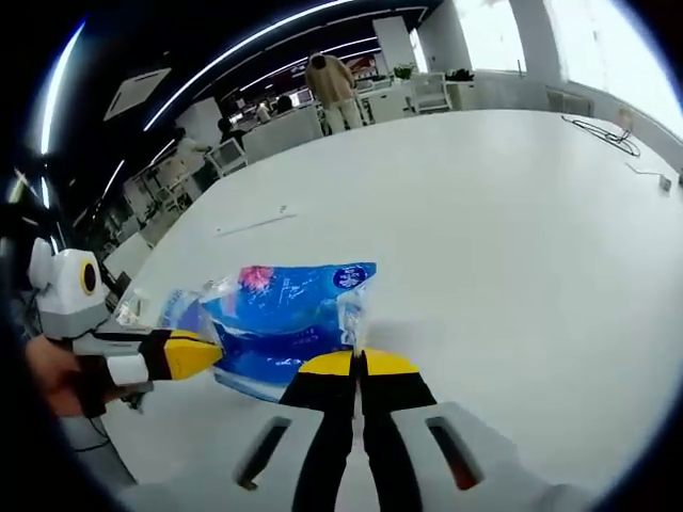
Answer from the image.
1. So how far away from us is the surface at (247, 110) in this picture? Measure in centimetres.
Somewhere near 274.8 centimetres.
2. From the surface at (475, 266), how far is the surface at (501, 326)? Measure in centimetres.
approx 7.3 centimetres
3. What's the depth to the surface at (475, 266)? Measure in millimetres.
I'd say 208 millimetres.
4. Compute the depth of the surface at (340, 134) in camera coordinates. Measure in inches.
I'd say 32.3 inches.
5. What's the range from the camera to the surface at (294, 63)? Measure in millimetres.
3585 millimetres or so.
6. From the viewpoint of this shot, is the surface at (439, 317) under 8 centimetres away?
no
